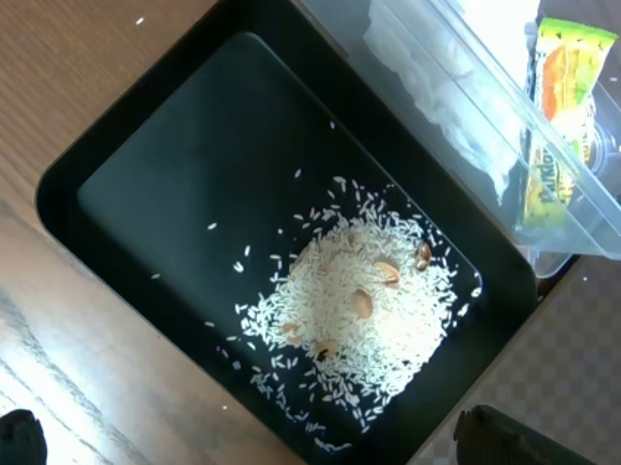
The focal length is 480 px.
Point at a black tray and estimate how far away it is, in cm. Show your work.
Position in the image: (251, 109)
Edge pixels: (136, 83), (454, 401)
Size in the image = sqrt((454 - 136)^2 + (401 - 83)^2) = 450 px
Actual size ≈ 28.2 cm
Distance from the camera = focal length * actual size / size in the image = 480 * 28.2 / 450 = 30.1 cm
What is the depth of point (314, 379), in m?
0.319
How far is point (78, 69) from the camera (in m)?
0.288
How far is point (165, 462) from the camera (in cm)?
30.6
